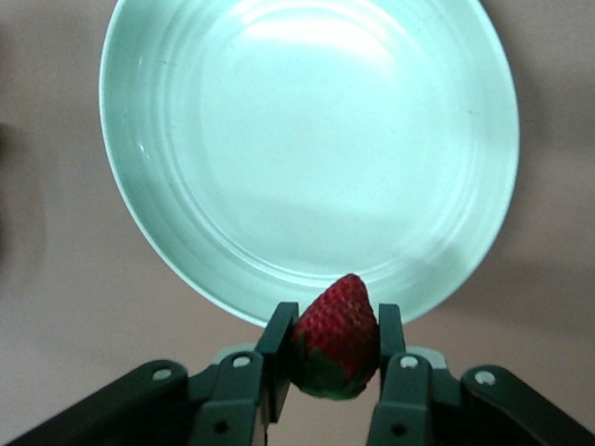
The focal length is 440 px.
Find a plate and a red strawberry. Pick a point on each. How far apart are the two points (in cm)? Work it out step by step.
Plate: at (310, 106), depth ≈ 21.1 cm
Red strawberry: at (335, 337), depth ≈ 13.2 cm
Offset across the image ≈ 8.4 cm
Depth offset = 21.1 - 13.2 = 7.9 cm
Total distance = sqrt(offset across the image^2 + depth offset^2) = sqrt(8.4^2 + 7.9^2) = 11.5 cm
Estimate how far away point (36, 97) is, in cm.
25.9
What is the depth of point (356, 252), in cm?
22.5
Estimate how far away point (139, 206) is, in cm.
22.8
